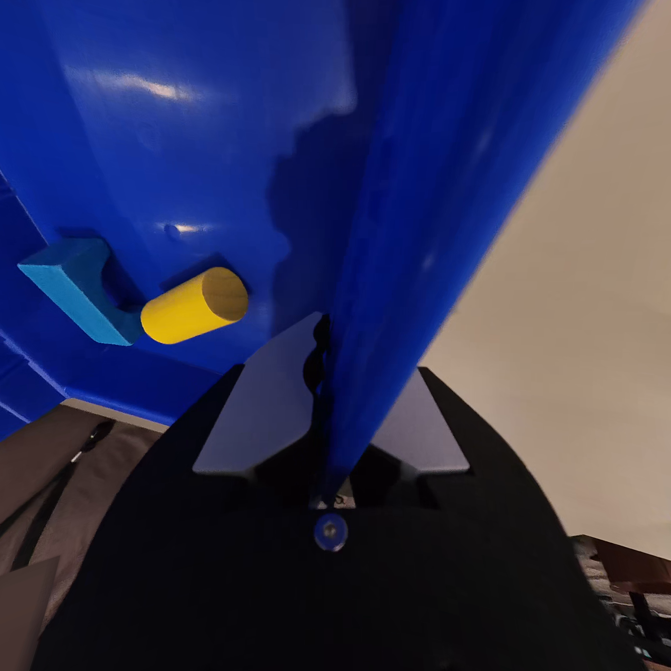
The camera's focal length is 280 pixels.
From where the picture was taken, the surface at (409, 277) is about 4 centimetres away.
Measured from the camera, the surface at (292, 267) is 15 centimetres away.
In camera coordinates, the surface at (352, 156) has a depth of 10 centimetres.
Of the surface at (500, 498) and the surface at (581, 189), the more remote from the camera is the surface at (581, 189).
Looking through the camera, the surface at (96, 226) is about 16 centimetres away.
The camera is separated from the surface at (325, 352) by 13 centimetres.
